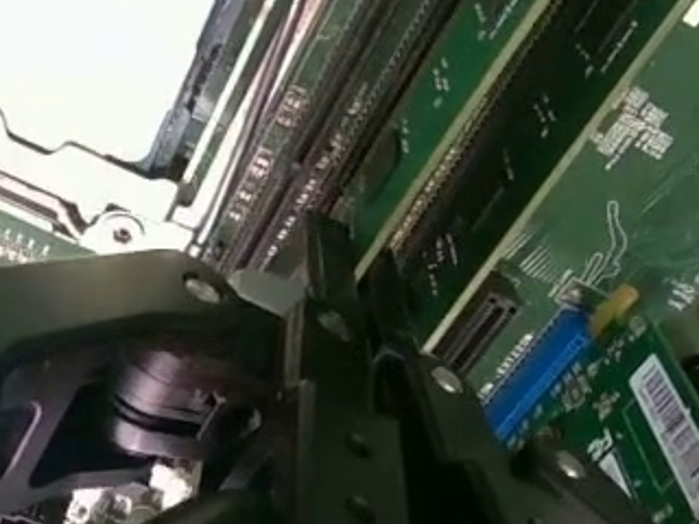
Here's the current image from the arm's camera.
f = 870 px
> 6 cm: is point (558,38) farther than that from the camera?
yes
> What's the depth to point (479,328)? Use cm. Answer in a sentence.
The distance from the camera to point (479,328) is 18.1 cm.
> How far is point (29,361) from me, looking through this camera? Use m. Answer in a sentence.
In this image, the depth of point (29,361) is roughly 0.085 m.
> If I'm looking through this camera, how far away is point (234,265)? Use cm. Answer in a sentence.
Point (234,265) appears at a camera distance of 17.7 cm.
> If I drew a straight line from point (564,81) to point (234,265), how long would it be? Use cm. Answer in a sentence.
In the real scene, point (564,81) and point (234,265) are separated by 7.3 cm, point to point.
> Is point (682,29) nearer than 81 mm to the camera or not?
no
